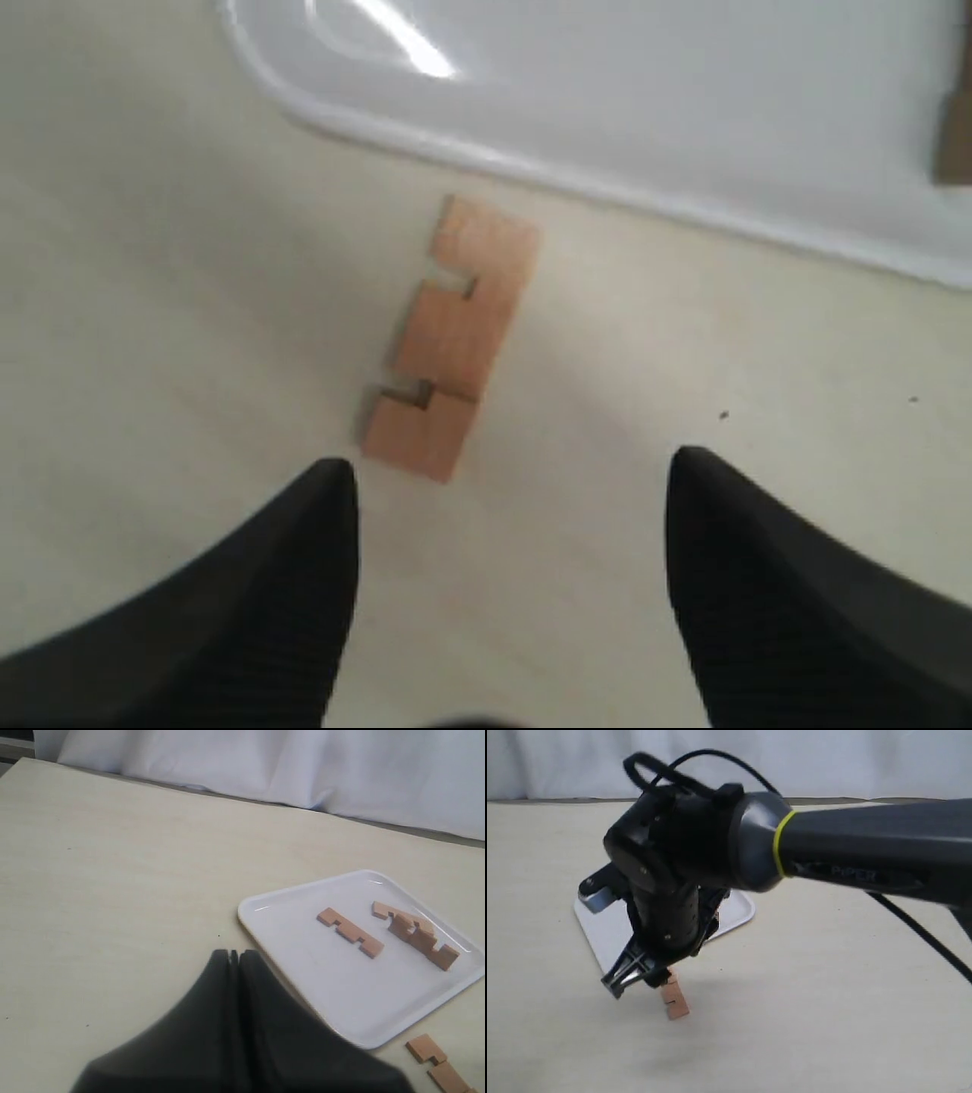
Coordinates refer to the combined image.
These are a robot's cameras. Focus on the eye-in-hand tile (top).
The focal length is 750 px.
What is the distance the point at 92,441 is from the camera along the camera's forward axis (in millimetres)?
195

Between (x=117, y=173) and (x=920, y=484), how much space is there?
0.239 metres

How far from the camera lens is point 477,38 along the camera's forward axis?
19.1cm

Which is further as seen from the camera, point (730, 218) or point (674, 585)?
point (730, 218)

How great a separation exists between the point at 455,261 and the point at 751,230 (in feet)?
0.268

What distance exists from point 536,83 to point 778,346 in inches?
3.90

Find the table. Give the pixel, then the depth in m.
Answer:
(139, 275), 0.190 m

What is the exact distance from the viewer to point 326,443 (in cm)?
20.3

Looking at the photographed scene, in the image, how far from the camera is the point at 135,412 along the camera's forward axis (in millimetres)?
195

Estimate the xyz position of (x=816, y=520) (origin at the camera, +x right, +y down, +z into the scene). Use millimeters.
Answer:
(98, 55, 223)

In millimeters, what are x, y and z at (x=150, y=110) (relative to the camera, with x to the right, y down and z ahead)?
(-82, -55, 185)

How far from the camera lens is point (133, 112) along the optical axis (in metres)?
0.185

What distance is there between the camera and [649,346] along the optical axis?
0.684 ft

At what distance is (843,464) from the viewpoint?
8.71 inches

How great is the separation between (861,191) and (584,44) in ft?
0.283

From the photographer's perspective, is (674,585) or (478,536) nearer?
(674,585)

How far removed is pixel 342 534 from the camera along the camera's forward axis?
0.351ft
